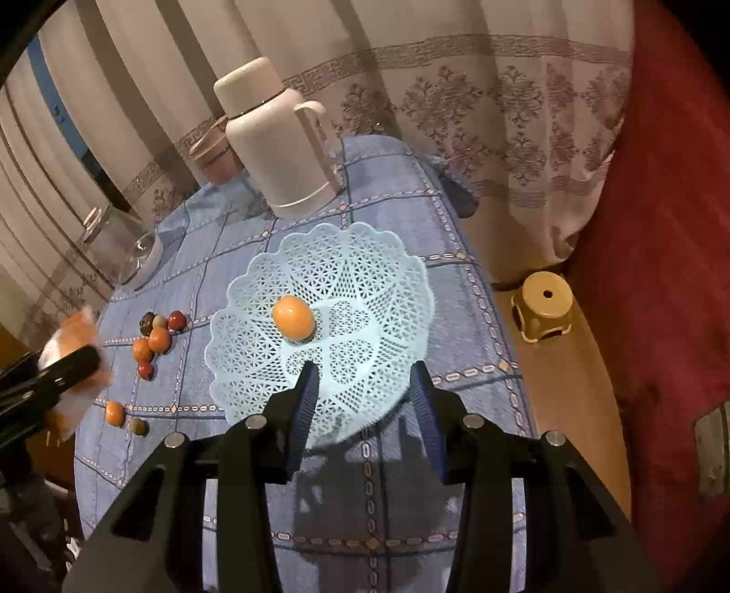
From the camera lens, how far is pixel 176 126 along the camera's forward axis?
1.279 feet

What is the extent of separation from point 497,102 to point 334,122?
0.36 m

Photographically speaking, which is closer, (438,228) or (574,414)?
(438,228)

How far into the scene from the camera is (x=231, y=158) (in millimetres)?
358

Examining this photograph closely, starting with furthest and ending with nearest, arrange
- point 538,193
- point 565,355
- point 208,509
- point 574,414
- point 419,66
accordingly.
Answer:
point 565,355 > point 574,414 > point 538,193 > point 419,66 > point 208,509

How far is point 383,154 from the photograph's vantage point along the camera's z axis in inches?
17.47

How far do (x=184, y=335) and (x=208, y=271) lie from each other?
0.376ft

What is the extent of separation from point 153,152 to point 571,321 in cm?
142.0

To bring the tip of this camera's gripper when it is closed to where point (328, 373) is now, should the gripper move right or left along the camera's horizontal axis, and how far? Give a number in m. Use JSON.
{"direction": "left", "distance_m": 0.032}

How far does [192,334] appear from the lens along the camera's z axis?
1.126 feet

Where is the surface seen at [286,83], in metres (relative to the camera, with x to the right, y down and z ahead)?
(-0.140, -0.398, 0.394)

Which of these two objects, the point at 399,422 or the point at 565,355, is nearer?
the point at 399,422

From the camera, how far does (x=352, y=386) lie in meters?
0.24

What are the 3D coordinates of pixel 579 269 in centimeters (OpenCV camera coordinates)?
(80.1, -10.6, 80.4)

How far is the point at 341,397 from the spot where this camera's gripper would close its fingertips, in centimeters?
11.7

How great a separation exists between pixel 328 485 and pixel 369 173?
420 mm

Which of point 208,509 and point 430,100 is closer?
point 208,509

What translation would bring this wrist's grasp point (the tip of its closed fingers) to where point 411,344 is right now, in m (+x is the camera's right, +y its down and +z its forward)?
(0.037, -0.001, 0.084)

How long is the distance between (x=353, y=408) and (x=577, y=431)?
88.8cm

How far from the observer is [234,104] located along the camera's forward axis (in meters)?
0.27

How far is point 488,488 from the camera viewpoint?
0.05 m

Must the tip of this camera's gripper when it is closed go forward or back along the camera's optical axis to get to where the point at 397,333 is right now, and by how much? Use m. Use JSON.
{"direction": "forward", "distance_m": 0.113}

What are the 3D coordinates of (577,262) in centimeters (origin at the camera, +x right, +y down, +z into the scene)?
(79.3, -13.3, 80.7)

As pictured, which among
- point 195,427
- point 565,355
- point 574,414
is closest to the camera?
point 195,427

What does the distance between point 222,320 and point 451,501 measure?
0.27m

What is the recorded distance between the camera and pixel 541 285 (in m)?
0.83

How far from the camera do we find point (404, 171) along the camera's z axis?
1.330 ft
